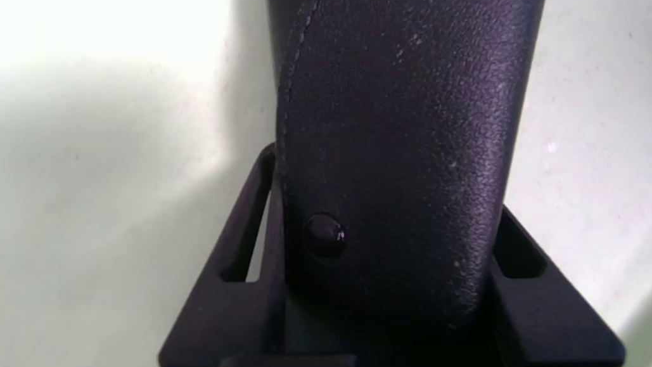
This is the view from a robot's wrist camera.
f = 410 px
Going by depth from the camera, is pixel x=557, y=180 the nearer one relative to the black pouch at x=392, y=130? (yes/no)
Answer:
No
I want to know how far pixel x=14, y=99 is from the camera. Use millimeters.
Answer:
It's 126 millimeters away.
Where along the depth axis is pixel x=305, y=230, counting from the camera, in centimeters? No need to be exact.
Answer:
It's about 10 centimeters away.
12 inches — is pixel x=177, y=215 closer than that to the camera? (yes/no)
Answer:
Yes
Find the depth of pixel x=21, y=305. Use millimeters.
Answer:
133 millimeters.
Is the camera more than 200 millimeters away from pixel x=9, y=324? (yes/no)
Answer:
No
